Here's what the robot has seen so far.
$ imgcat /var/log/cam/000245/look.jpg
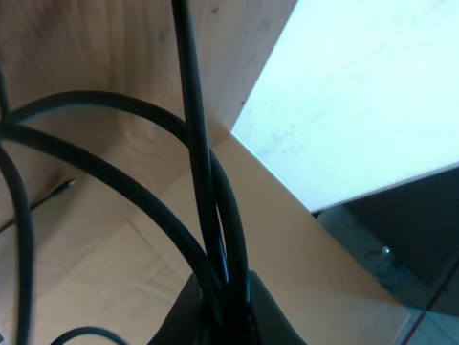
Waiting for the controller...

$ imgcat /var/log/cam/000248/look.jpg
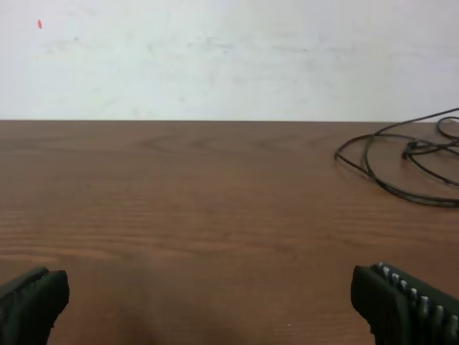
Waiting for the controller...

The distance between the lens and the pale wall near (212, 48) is 54 cm.
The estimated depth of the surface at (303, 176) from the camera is 46 cm.
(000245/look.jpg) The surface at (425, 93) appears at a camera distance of 46 cm.
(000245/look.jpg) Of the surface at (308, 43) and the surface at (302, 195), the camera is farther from the surface at (302, 195).
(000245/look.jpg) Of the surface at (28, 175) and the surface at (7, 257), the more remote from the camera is the surface at (7, 257).
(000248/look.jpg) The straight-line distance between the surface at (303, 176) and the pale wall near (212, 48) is 27 cm.
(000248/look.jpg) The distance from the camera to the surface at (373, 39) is 58 cm.
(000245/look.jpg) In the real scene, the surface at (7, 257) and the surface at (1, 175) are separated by 24 cm, point to point.
